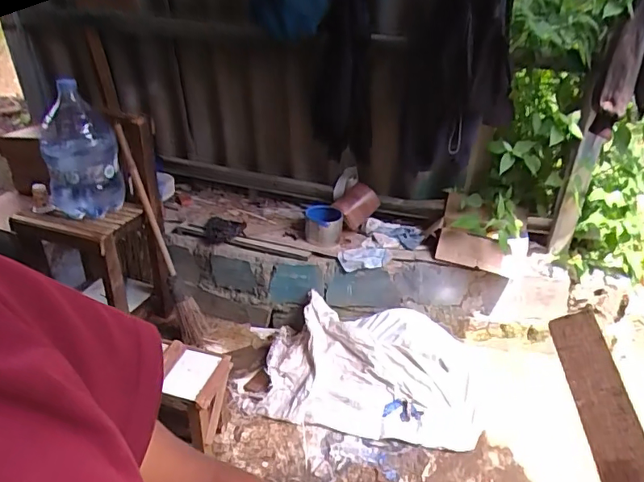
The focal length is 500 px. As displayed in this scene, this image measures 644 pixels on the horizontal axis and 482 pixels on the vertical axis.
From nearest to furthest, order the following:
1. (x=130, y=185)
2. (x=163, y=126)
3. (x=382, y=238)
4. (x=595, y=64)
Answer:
1. (x=595, y=64)
2. (x=130, y=185)
3. (x=382, y=238)
4. (x=163, y=126)

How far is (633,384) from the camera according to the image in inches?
73.90

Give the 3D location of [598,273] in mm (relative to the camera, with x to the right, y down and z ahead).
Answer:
(1031, 122, 1882)

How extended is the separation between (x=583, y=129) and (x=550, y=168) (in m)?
0.224

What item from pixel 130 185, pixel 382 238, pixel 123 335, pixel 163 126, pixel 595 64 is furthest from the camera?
pixel 163 126

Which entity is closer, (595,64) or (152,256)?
(595,64)

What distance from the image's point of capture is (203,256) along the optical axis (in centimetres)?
206.0

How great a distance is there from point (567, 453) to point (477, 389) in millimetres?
323

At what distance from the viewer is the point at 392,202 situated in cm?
207.9

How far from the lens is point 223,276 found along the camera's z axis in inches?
81.49

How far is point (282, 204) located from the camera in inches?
90.21

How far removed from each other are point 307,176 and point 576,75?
109.6 centimetres

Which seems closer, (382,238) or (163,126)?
(382,238)

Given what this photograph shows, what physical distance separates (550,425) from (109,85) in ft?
7.651

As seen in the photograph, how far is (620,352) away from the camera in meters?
1.997

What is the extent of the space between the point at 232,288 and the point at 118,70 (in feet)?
3.866

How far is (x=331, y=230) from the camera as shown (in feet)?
6.585

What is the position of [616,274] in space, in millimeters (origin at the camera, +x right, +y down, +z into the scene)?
(1107, 126, 1894)

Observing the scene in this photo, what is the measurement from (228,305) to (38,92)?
1.433 meters

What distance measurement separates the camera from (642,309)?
7.262 feet

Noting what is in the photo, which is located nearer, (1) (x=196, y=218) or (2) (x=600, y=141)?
(2) (x=600, y=141)

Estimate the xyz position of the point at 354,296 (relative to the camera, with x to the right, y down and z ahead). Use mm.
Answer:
(130, 219, 2001)

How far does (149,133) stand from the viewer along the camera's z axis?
1.778 meters
